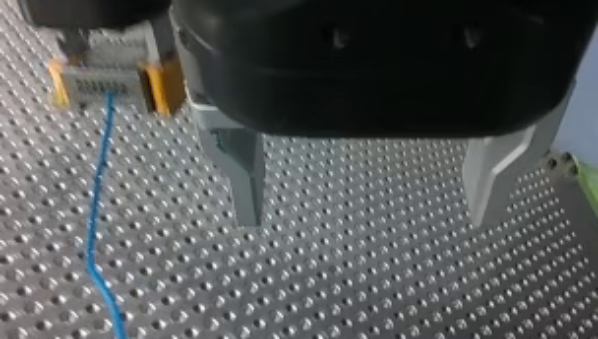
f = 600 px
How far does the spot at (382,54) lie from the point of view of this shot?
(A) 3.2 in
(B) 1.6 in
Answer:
(A)
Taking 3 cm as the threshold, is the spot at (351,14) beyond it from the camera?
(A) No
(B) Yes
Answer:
(B)
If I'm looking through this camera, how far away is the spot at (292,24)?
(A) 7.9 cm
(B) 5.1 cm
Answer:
(A)
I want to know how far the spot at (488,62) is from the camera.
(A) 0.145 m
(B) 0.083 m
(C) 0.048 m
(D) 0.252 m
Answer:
(B)
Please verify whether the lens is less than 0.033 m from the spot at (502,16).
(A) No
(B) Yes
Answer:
(A)
